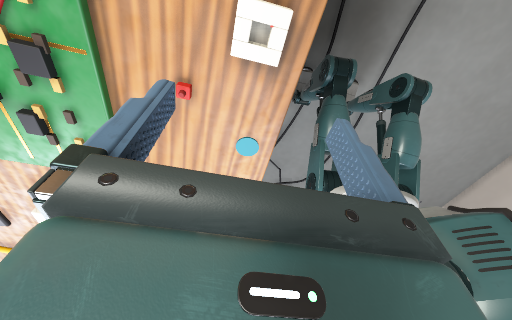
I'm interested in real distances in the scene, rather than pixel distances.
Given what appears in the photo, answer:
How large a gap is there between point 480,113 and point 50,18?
6.417 ft

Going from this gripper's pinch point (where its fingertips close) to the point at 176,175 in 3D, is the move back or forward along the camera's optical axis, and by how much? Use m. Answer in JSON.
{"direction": "back", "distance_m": 0.086}

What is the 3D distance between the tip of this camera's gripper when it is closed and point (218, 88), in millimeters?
338

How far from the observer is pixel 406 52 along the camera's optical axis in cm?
108.2

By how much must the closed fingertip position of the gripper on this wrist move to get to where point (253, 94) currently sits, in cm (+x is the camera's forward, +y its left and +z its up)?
(31.4, 0.6, 10.9)

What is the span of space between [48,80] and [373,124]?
1.49 meters

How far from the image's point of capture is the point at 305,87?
36.49 inches

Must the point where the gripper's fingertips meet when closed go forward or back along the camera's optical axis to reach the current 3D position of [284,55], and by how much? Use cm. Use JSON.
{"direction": "forward", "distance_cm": 26.1}

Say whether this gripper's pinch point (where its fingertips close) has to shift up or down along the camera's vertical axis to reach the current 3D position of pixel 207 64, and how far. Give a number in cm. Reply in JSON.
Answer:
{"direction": "up", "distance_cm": 15.7}

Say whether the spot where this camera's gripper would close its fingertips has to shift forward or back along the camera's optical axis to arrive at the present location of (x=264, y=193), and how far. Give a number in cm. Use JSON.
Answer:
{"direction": "back", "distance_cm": 8.4}

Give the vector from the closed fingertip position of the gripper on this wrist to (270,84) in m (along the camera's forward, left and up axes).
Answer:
(0.299, -0.030, 0.126)

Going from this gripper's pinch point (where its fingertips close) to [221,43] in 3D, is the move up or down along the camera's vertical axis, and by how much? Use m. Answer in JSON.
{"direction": "up", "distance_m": 0.185}

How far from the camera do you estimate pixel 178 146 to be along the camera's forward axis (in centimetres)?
55.9

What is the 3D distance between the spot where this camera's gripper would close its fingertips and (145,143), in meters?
0.08

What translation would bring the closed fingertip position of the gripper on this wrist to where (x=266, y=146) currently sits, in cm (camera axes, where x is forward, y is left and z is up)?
(40.7, -2.6, 0.3)

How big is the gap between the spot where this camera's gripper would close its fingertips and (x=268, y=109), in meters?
0.35

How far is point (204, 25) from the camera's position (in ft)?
1.24

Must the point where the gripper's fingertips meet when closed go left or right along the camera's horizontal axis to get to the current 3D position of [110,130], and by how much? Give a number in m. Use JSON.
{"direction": "left", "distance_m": 0.061}

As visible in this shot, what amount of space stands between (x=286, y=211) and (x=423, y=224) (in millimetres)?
49

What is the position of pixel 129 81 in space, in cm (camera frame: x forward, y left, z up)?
(44.7, 26.5, 16.4)
